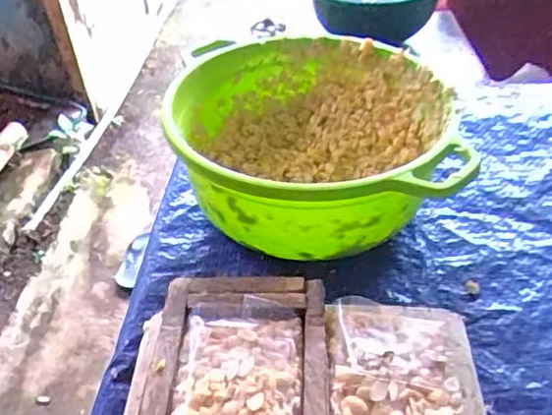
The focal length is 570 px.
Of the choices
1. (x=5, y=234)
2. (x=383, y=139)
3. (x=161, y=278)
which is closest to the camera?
(x=161, y=278)

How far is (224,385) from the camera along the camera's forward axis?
270mm

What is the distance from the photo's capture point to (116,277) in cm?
155.8

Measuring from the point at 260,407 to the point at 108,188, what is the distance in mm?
1684

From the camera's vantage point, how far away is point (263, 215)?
14.12 inches

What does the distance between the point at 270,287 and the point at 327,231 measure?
66 mm

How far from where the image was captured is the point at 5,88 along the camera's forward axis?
1.994 m

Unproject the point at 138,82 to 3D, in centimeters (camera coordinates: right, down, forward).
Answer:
(-61.1, -55.9, 253.4)

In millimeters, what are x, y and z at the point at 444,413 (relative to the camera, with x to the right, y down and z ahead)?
(78, 95, 261)

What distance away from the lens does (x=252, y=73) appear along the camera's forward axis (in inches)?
18.97

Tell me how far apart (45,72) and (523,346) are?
1936 millimetres

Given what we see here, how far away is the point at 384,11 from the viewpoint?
825 millimetres

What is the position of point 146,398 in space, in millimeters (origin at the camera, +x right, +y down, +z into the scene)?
(-61, 90, 267)

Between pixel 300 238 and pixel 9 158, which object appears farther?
pixel 9 158

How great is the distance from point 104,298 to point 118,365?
124.6cm

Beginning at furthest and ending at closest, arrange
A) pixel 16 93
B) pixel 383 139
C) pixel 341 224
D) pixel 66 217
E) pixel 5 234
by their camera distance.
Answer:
pixel 16 93 → pixel 66 217 → pixel 5 234 → pixel 383 139 → pixel 341 224

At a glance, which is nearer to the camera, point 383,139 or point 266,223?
point 266,223

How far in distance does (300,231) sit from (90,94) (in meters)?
1.833

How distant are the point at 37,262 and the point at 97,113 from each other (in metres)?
0.708

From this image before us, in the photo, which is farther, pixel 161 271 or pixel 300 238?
pixel 161 271

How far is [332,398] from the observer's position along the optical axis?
26.7 cm

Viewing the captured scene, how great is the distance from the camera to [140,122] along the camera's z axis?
213.1cm

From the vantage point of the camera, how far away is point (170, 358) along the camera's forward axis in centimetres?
28.4
